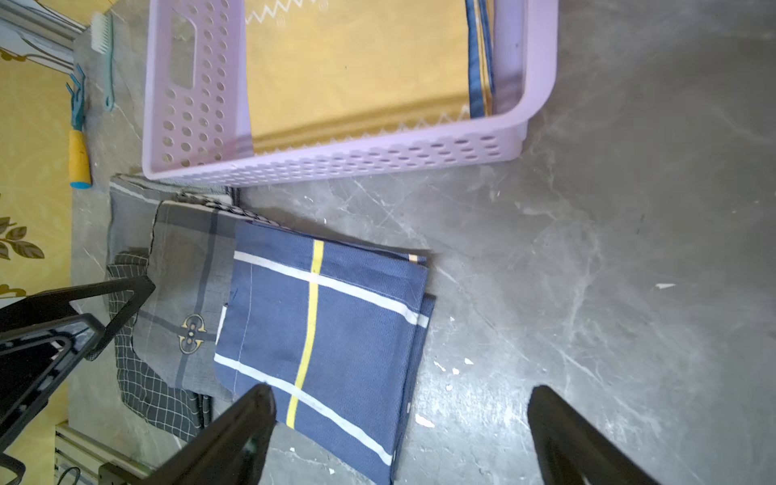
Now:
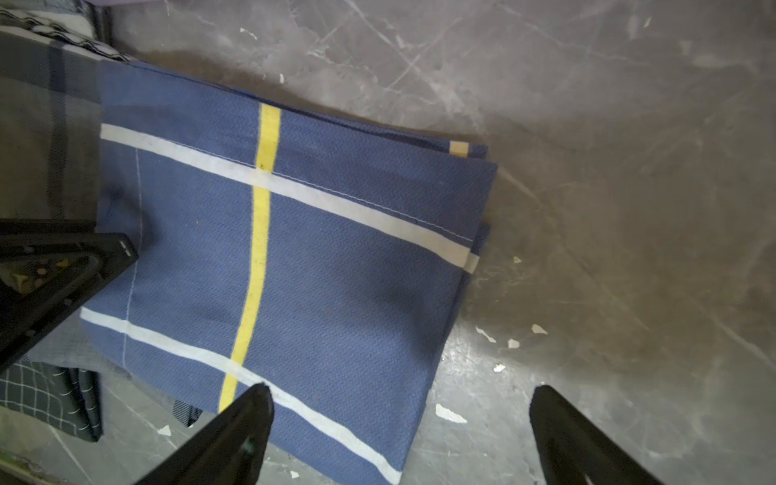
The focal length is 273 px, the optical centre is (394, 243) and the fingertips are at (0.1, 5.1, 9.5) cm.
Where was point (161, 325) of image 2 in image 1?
[257, 364]
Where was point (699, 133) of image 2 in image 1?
[532, 247]
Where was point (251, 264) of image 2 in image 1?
[307, 325]
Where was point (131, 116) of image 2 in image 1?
[250, 247]
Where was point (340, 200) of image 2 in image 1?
[354, 287]
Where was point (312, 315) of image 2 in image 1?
[341, 355]
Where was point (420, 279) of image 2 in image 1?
[396, 331]
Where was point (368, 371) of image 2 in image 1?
[372, 390]
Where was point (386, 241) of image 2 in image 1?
[378, 309]
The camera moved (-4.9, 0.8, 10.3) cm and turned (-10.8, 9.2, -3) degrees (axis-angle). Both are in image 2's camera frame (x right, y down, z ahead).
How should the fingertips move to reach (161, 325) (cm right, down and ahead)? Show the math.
In image 1: (257, 364)
Lens distortion: small
With the camera's turn undone = (257, 364) rotated by (10.8, -9.2, 3) degrees = (203, 307)
Shift in x = 203 - 161 = 42 px
Pixels from centre = 203 - 394 = -191 px
Depth = (focal length · move right - pixels from centre · move ahead) / shift = (273 · (-4.9) - (-191) · 10.3) / 42 = (-1337.7 - (-1967.3)) / 42 = 629.6 / 42 = 15.0 cm
Right of the camera ≈ -12.9 cm
Down from the camera ≈ 4.2 cm
Offset = (right, down, depth) - fingertips = (-12.9, 4.2, 15.0) - (0.1, 5.1, 9.5) = (-13.0, -0.9, 5.5) cm
If I closed now, would that point be between the fingertips? no
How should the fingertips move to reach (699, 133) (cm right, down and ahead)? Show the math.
In image 1: (532, 247)
Lens distortion: small
With the camera's turn undone = (532, 247) rotated by (10.8, -9.2, 3) degrees = (483, 202)
Shift in x = 483 - 699 = -216 px
Pixels from centre = 483 - 394 = 89 px
Depth = (focal length · move right - pixels from centre · move ahead) / shift = (273 · (-4.9) - 89 · 10.3) / (-216) = (-1337.7 - 916.7) / (-216) = -2254.4 / (-216) = 10.4 cm
Right of the camera ≈ 11.7 cm
Down from the camera ≈ -4.0 cm
Offset = (right, down, depth) - fingertips = (11.7, -4.0, 10.4) - (0.1, 5.1, 9.5) = (11.6, -9.1, 0.9) cm
If I closed now, would that point be between the fingertips? no
